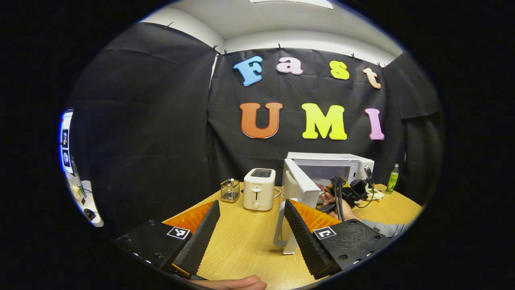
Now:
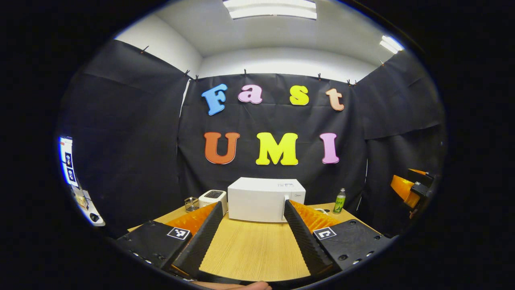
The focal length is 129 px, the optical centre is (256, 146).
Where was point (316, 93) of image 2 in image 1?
[354, 70]
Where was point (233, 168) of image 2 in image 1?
[275, 143]
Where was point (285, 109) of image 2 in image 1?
[328, 81]
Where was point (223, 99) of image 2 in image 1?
[259, 70]
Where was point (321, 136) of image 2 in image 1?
[366, 111]
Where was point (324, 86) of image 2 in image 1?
[359, 65]
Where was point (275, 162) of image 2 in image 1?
[323, 135]
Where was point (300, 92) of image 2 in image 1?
[339, 67]
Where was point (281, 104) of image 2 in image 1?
[322, 76]
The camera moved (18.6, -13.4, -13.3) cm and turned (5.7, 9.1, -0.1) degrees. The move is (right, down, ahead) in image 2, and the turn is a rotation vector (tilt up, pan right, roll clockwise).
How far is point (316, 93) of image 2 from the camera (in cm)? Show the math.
Same point in image 1: (354, 70)
Lens distortion: too large to triangulate
Depth by eye ≈ 104.3 cm
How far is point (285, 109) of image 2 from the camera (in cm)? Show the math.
Same point in image 1: (328, 81)
Lens distortion: too large to triangulate
Depth by eye ≈ 105.2 cm
